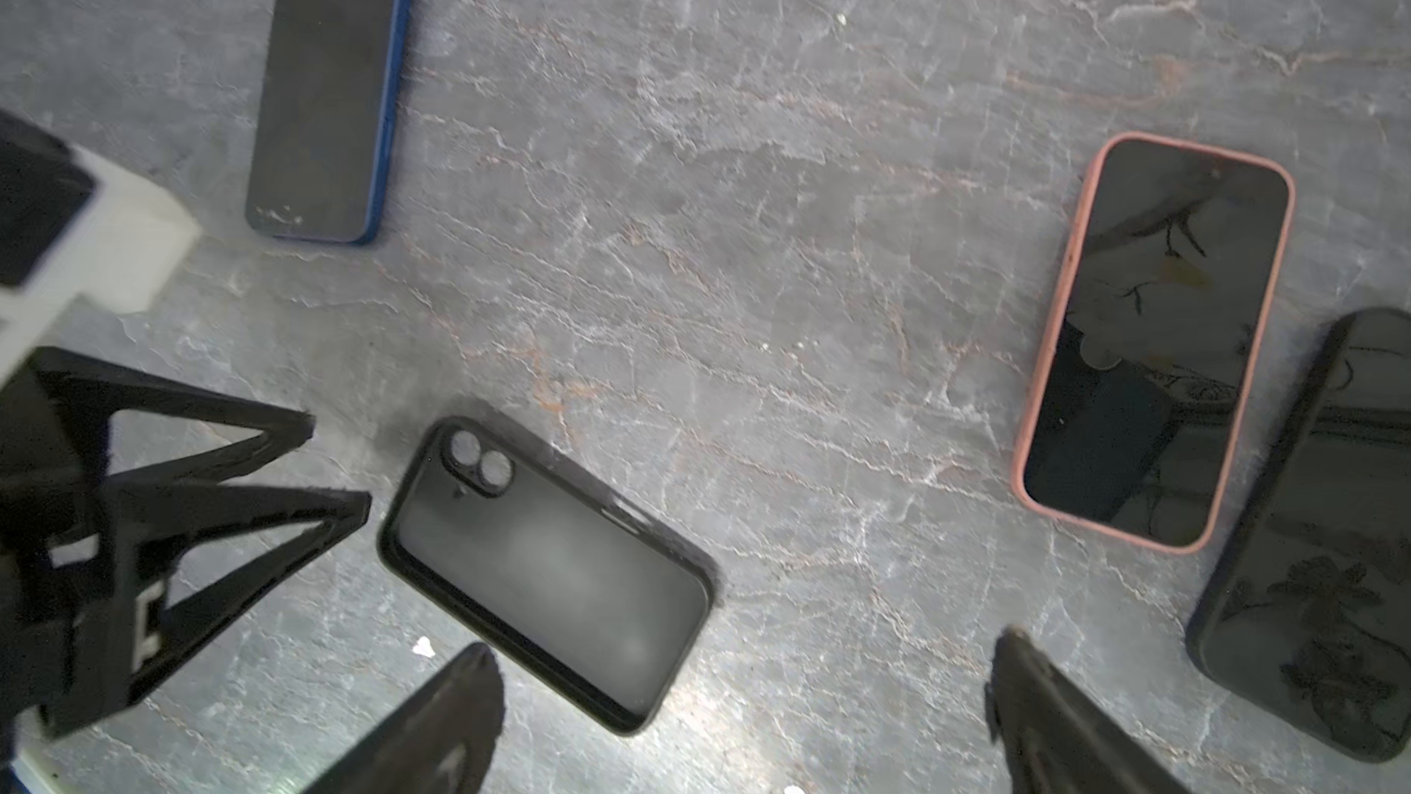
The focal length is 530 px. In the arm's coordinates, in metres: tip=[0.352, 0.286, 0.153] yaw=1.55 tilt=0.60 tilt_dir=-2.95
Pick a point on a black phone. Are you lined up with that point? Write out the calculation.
Black phone: pixel (1344, 530)
Spot straight below the gripper: (782, 535)
Offset right in the image ≈ 0.213 m
Offset up in the image ≈ 0.006 m
Image right, in the arm's axes = (cos(yaw), sin(yaw)) = (cos(1.55), sin(1.55)) = (0.021, 1.000)
Image up, in the arm's axes = (-sin(yaw), cos(yaw)) = (-1.000, 0.021)
Move = offset right · image right + offset up · image up = 0.213 · (0.021, 1.000) + 0.006 · (-1.000, 0.021) = (-0.002, 0.213) m
Goal = tip + move = (0.352, 0.286) + (-0.002, 0.213) = (0.350, 0.499) m
Length of the move = √((-0.002)² + 0.213²) = 0.213 m
Lined up (within 0.02 m)? 0.213 ≥ 0.02, so no
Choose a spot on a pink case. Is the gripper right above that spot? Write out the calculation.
Pink case: pixel (1150, 343)
Spot straight below the gripper: (782, 535)
Offset right in the image ≈ 0.148 m
Offset up in the image ≈ 0.075 m
Image right, in the arm's axes = (cos(yaw), sin(yaw)) = (cos(1.55), sin(1.55)) = (0.021, 1.000)
Image up, in the arm's axes = (-sin(yaw), cos(yaw)) = (-1.000, 0.021)
Move = offset right · image right + offset up · image up = 0.148 · (0.021, 1.000) + 0.075 · (-1.000, 0.021) = (-0.072, 0.150) m
Goal = tip + move = (0.352, 0.286) + (-0.072, 0.150) = (0.280, 0.436) m
Length of the move = √((-0.072)² + 0.150²) = 0.166 m
Lined up (within 0.02 m)? 0.166 ≥ 0.02, so no
